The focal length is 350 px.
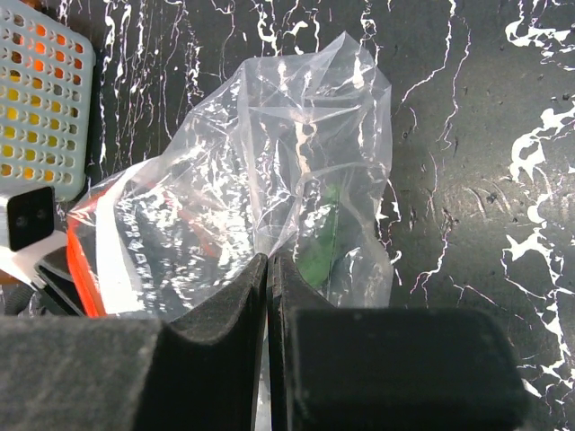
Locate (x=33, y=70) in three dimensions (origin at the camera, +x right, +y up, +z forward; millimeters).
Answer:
(-306, 179, 421)

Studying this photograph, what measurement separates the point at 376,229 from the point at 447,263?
51 millimetres

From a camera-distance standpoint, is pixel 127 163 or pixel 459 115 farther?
pixel 127 163

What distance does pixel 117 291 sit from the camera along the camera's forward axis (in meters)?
0.219

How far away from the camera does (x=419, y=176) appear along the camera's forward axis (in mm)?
231

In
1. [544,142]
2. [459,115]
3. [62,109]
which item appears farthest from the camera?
[62,109]

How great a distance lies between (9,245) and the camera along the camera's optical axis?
0.241 m

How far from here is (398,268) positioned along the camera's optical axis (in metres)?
0.236

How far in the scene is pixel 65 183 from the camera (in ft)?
1.528

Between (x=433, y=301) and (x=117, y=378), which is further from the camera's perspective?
(x=433, y=301)

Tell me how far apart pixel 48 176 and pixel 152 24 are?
0.755 feet

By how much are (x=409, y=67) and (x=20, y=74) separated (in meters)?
0.437

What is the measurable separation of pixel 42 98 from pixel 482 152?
0.486m

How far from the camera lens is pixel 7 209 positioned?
9.15 inches

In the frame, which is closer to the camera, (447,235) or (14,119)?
(447,235)

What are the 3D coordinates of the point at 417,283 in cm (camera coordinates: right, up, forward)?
(8.4, -4.2, 22.9)

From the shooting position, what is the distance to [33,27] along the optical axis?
16.55 inches

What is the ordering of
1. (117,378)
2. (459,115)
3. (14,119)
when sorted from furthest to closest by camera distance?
1. (14,119)
2. (459,115)
3. (117,378)

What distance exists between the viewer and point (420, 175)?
0.231m

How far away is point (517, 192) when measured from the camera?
0.199 metres

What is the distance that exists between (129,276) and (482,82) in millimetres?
246

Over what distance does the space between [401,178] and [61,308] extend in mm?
250

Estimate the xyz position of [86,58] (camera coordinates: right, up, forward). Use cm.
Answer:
(-27.4, 21.8, 47.5)
